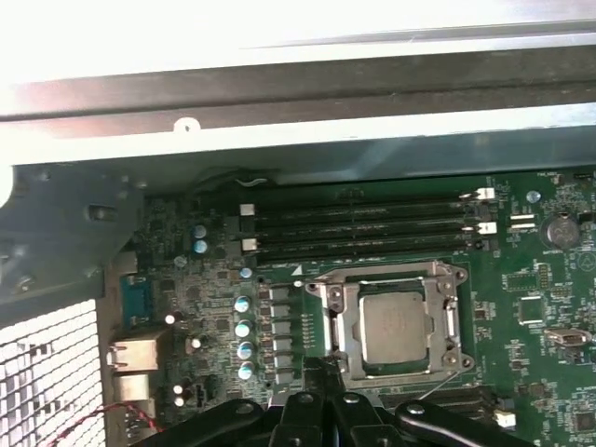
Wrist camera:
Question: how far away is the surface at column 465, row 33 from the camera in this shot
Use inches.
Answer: 10.1 in

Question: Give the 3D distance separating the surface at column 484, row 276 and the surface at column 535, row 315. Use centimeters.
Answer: 4.2 cm

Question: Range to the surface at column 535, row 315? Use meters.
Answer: 0.234 m

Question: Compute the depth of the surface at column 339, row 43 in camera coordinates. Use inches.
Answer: 10.1 in

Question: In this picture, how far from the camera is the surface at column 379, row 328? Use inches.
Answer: 8.8 in

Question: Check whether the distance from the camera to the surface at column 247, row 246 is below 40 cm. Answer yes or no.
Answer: yes

